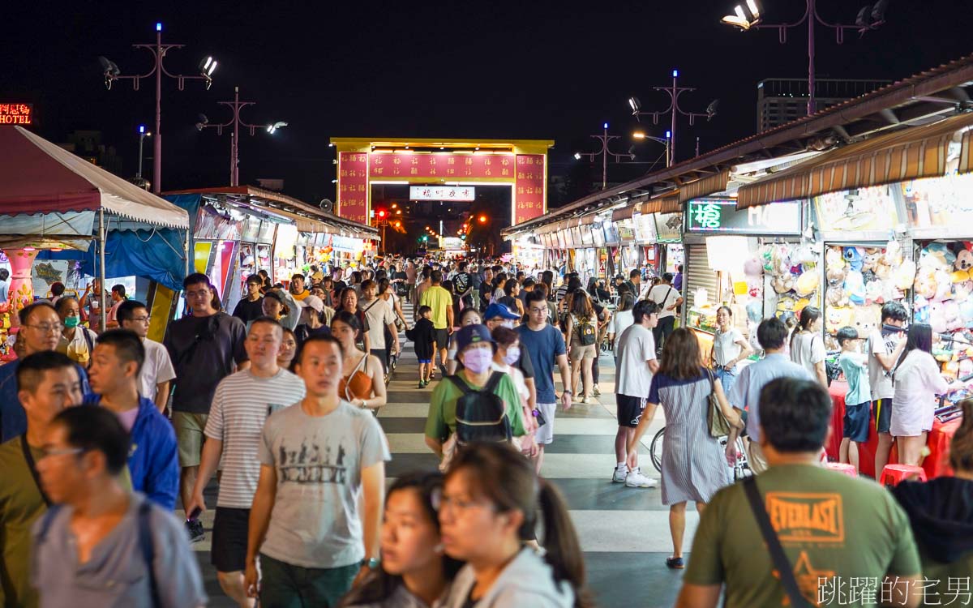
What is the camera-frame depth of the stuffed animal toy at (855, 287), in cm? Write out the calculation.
Opposite edges: (855, 270), (855, 304)
True size across the line of sight: about 37.8 cm
Size in pixels = 304 - 270 = 34 px
Focal length: about 890 px
Depth = focal length * true size / size in pixels = 890 * 37.8 / 34 = 989.5 cm
